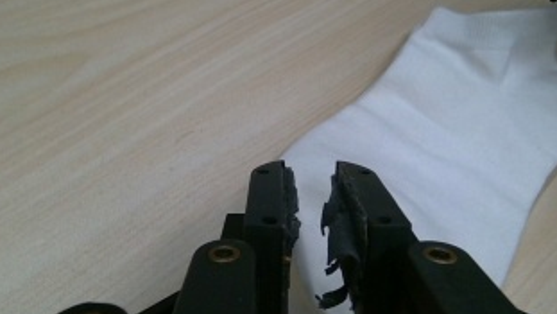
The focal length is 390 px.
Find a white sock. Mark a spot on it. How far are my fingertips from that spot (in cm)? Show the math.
Where the fingertips would meet: at (312, 198), depth: about 11.2 cm
White sock: at (462, 126), depth: about 17.2 cm
Forward = object depth - fingertip depth = 17.2 - 11.2 = 6.0 cm
Right of the fingertips: about 7.3 cm
Down from the fingertips: about -2.8 cm
Distance = sqrt(forward^2 + right^2 + down^2) = sqrt(6.0^2 + 7.3^2 + (-2.8)^2) = 9.9 cm
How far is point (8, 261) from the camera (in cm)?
11.9
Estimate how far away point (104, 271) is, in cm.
12.2
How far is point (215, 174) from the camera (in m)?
0.146
